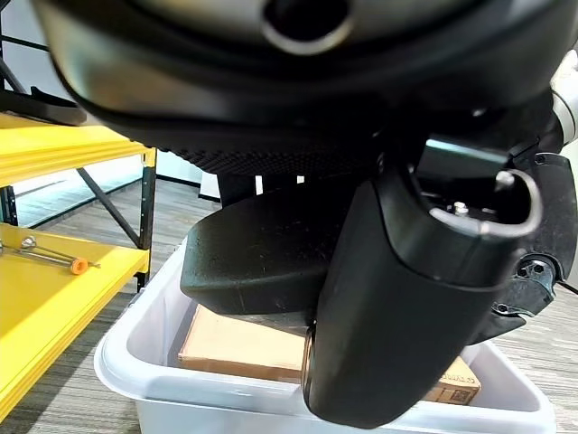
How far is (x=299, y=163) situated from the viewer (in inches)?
2.98

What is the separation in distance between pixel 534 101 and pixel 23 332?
0.847 meters

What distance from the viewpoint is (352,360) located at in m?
0.088

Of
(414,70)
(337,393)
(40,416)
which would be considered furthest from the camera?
(40,416)

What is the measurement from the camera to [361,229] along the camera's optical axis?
6.9cm

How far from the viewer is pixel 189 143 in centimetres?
6.3

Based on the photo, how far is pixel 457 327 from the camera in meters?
0.069

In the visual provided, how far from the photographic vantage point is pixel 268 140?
61 mm

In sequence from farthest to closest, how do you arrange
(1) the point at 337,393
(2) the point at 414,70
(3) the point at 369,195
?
(1) the point at 337,393 → (3) the point at 369,195 → (2) the point at 414,70

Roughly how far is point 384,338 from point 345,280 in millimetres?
19

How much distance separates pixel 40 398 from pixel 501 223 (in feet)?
3.172

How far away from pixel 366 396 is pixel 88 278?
35.70 inches

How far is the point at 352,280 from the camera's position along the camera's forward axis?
75 mm

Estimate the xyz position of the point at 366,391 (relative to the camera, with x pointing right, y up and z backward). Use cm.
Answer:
(2.3, -5.6, -9.5)

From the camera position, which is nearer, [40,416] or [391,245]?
[391,245]

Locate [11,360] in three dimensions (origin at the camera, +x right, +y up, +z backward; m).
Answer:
(-0.551, -0.248, -0.507)

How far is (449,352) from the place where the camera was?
7.5 cm

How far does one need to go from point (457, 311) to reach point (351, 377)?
0.150 feet

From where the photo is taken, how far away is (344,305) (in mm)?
80

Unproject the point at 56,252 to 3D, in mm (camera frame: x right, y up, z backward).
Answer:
(-731, -69, -814)

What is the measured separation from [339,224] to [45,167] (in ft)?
1.895

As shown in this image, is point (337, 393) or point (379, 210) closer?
point (379, 210)

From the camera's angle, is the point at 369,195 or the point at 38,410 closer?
the point at 369,195
